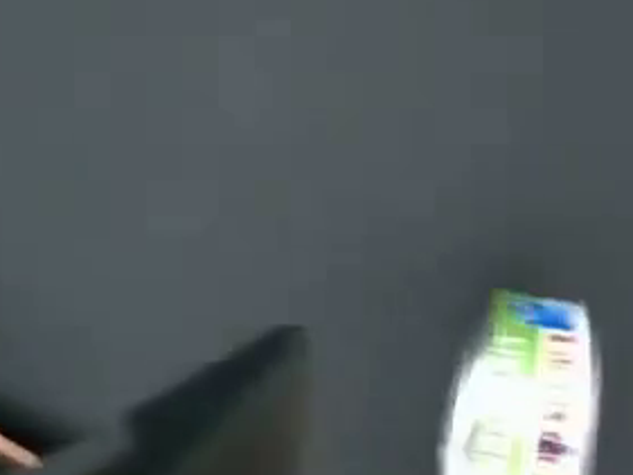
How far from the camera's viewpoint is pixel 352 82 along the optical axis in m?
0.27

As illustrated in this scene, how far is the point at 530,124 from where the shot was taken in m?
0.26

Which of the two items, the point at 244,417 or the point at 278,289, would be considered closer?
the point at 244,417

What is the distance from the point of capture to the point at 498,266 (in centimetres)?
25.8

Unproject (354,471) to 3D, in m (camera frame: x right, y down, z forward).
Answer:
(0.015, 0.086, 0.268)

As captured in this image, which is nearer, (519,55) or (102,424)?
(519,55)

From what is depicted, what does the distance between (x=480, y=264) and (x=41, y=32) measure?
183 millimetres

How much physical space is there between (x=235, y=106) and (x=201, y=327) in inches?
3.22

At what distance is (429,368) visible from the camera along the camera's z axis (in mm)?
263

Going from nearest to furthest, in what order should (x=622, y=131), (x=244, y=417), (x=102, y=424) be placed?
(x=244, y=417), (x=622, y=131), (x=102, y=424)

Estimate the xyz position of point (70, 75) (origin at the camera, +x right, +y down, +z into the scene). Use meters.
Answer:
(-0.089, -0.060, 0.287)

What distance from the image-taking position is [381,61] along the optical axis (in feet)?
0.87

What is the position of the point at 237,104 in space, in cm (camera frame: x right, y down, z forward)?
(-2.7, -4.9, 27.5)

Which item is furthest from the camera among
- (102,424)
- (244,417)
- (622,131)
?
(102,424)

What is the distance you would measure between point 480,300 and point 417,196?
1.73 inches

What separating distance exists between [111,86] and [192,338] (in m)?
0.10

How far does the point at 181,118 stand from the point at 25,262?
79mm

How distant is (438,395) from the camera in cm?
26.2

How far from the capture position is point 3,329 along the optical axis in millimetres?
293

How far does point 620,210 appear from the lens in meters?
0.25

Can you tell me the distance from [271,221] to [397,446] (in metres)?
0.09

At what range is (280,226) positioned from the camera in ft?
0.90
